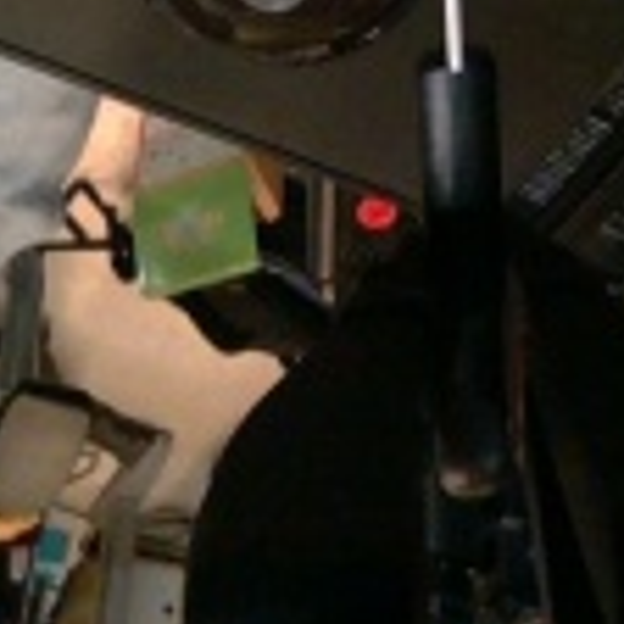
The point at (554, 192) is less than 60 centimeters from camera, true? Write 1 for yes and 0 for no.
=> 1
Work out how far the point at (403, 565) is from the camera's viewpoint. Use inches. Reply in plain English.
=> The point at (403, 565) is at a depth of 2.9 inches.
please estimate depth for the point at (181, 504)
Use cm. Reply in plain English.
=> The point at (181, 504) has a depth from the camera of 304.6 centimeters.
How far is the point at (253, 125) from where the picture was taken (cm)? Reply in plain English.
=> The range from the camera to the point at (253, 125) is 46.4 centimeters.
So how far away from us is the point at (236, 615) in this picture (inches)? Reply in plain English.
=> The distance from the camera to the point at (236, 615) is 3.0 inches.
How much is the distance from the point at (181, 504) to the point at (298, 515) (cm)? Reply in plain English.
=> Going straight from the point at (181, 504) to the point at (298, 515) covers 303.2 centimeters.
